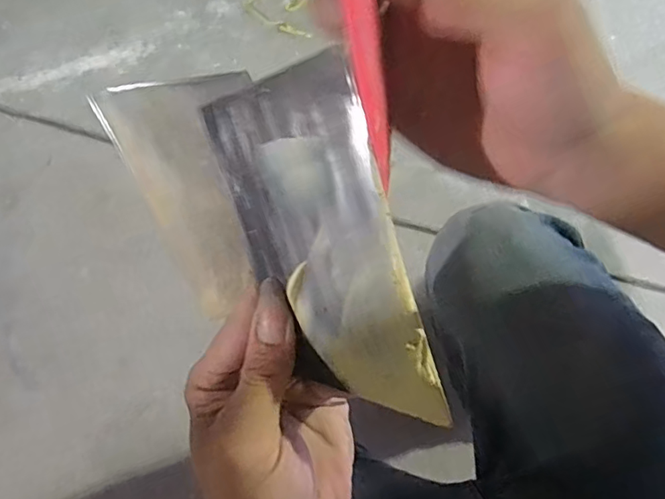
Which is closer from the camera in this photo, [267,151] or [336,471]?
[267,151]

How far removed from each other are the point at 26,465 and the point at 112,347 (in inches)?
7.99

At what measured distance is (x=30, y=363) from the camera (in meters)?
0.832

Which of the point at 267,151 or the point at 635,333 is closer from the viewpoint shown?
the point at 267,151

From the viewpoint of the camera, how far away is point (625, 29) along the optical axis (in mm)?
1120

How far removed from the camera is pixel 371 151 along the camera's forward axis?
191mm

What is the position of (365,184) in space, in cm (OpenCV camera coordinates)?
(1.2, -2.4, 19.6)

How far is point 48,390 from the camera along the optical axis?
0.824 meters

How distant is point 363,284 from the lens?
0.211 m

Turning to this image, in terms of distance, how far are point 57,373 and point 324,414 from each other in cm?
72.2

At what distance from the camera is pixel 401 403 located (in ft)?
0.713

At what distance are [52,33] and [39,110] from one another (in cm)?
20.4

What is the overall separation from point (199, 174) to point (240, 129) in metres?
0.034

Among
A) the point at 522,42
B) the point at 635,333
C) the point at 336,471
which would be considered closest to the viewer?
the point at 522,42

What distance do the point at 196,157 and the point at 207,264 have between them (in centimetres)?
5.1

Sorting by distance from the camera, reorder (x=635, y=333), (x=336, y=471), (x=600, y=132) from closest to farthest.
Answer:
(x=600, y=132) → (x=336, y=471) → (x=635, y=333)

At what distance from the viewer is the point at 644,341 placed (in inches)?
14.55

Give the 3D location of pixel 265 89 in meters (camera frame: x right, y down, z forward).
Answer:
(-0.026, -0.062, 0.207)

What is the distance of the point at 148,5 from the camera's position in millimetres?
1199

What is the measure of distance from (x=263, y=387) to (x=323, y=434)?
5.5 centimetres

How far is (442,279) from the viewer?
1.307ft

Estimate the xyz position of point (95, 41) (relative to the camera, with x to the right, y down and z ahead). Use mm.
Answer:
(-514, -450, 1153)

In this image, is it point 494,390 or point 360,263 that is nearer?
point 360,263
